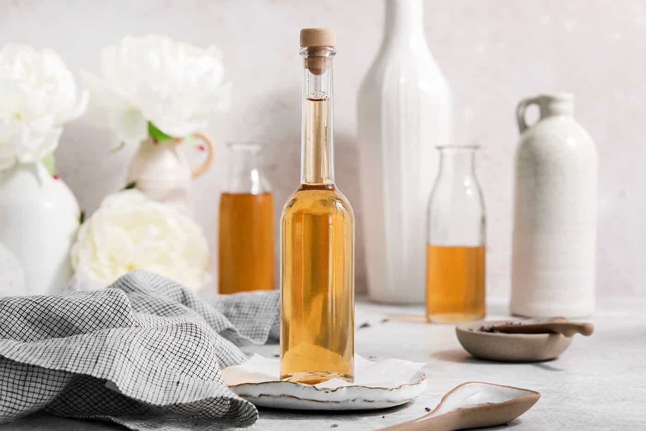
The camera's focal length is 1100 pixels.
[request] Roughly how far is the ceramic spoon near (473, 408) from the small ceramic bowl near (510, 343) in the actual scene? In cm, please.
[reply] around 17.9 centimetres
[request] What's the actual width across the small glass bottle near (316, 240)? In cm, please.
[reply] around 4.6 centimetres
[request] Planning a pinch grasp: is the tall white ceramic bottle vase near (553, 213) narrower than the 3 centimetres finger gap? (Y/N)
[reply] N
